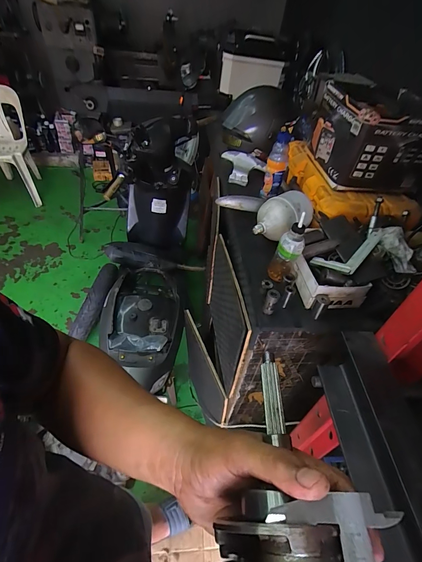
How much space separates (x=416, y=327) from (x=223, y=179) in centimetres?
105.1

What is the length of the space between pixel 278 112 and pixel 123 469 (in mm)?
1184

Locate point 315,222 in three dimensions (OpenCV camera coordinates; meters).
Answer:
(0.296, -0.165, 0.841)

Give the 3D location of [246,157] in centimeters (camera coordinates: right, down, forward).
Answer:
(13.4, -46.6, 111.5)

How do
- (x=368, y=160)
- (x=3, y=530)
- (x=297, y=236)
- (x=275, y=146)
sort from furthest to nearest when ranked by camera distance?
(x=275, y=146)
(x=368, y=160)
(x=297, y=236)
(x=3, y=530)

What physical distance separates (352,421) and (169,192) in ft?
4.495

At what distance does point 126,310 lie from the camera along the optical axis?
3.728 feet

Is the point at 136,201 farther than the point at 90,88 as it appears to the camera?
No

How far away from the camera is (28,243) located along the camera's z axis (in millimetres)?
2116

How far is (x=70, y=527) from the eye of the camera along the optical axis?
246 millimetres

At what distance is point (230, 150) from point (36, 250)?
5.297 feet

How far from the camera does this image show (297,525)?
16.6 cm

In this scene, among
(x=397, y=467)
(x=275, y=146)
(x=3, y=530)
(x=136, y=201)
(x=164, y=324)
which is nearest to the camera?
(x=3, y=530)

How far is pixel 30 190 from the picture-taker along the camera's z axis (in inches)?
93.92

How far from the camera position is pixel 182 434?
0.834ft

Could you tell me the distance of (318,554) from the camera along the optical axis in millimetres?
158

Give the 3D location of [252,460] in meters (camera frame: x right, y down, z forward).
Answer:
(0.028, 0.120, 0.198)

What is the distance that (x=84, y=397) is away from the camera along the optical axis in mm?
307

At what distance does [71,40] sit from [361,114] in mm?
2154

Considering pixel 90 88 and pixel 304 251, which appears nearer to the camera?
pixel 304 251

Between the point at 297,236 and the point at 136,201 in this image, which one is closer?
the point at 297,236

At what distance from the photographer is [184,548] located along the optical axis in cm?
105.9

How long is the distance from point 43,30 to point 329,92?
2131 mm
